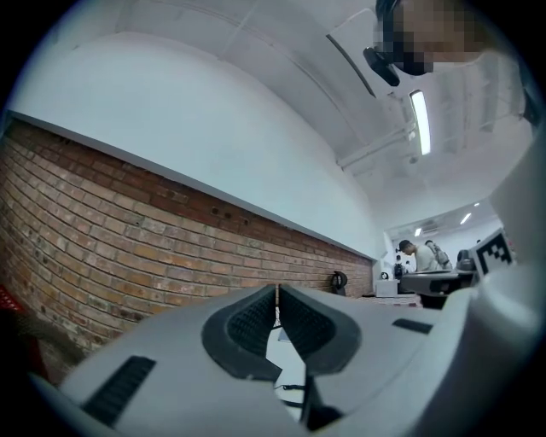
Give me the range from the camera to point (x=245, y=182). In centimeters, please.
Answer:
67.0 centimeters
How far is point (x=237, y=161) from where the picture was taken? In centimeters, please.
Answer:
67.2 centimeters
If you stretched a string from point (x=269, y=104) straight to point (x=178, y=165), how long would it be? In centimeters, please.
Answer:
123.8 centimeters
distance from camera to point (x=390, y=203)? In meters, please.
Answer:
2.546 meters
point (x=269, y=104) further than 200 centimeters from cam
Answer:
no
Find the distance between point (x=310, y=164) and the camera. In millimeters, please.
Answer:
1233 millimeters
